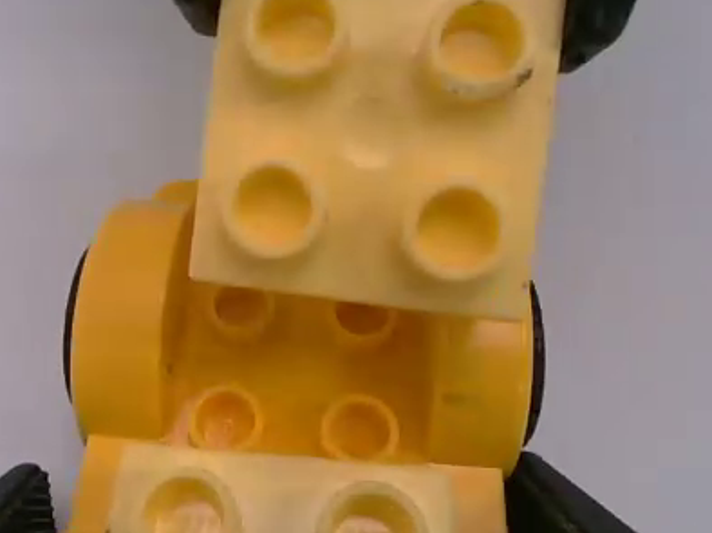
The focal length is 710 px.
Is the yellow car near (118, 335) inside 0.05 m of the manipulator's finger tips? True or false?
True
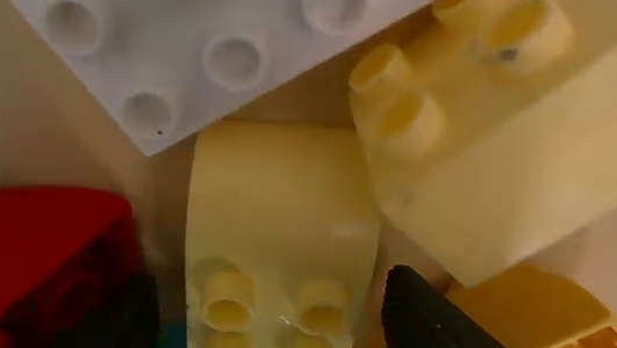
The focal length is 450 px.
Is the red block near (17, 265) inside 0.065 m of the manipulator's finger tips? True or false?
True
